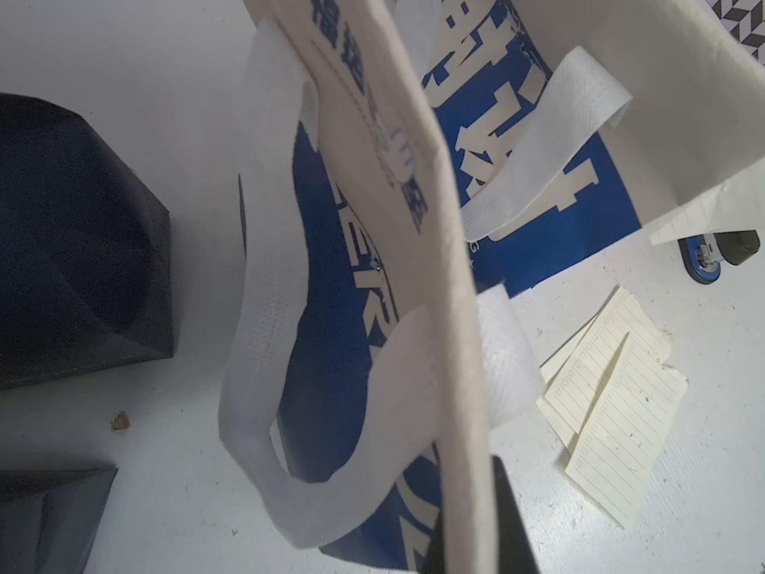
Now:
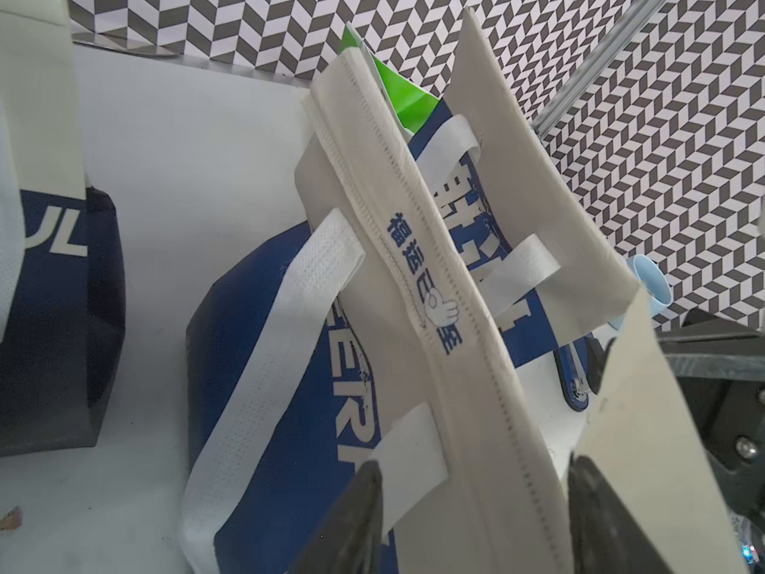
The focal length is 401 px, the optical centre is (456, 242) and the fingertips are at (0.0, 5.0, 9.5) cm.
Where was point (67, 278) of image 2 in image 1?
out of view
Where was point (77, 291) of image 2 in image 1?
[7, 222]
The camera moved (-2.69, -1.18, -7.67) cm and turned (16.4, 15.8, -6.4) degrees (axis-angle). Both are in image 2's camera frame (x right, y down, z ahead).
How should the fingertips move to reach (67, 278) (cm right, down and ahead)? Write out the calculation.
In image 1: out of view, so can't triangulate
Estimated depth ≈ 16.2 cm
Right of the camera ≈ -15.9 cm
Down from the camera ≈ 1.4 cm
Offset = (right, down, depth) − fingertips = (-15.9, 1.4, 16.2) − (0.0, 5.0, 9.5) = (-15.9, -3.6, 6.7) cm
Would closing now pinch that exact spot? no
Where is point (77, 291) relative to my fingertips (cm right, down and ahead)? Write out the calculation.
In image 1: (7, 222)
Lens distortion: small
With the camera's turn undone = (7, 222) rotated by (-16.4, -15.8, 6.4) degrees = (-372, 273)
Parallax in x = -372 − 77 = -449 px
Pixels from centre = -372 − 456 = -828 px
Depth = (focal length × move right − pixels from centre × move ahead) ÷ parallax = (401 × (-2.69) − (-828) × (-7.67)) ÷ (-449) = (-1078.69 − 6350.76) ÷ (-449) = -7429.45 ÷ (-449) = 16.5 cm
Right of the camera ≈ -15.7 cm
Down from the camera ≈ 1.9 cm
Offset = (right, down, depth) − fingertips = (-15.7, 1.9, 16.5) − (0.0, 5.0, 9.5) = (-15.7, -3.1, 7.0) cm
Would closing now pinch that exact spot? no
